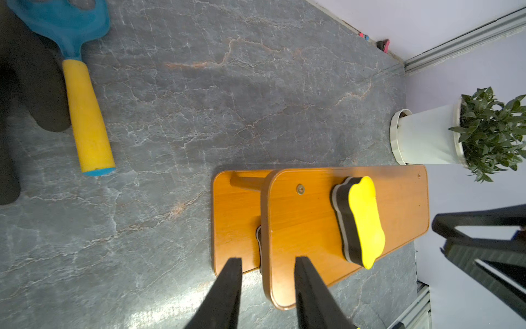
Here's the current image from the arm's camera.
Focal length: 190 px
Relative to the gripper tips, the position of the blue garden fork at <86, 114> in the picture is higher.
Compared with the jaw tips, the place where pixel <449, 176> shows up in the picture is higher.
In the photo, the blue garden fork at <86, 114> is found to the left of the gripper.
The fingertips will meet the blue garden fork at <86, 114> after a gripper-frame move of 6.5 inches to the left, 1.9 inches up and 4.3 inches forward.
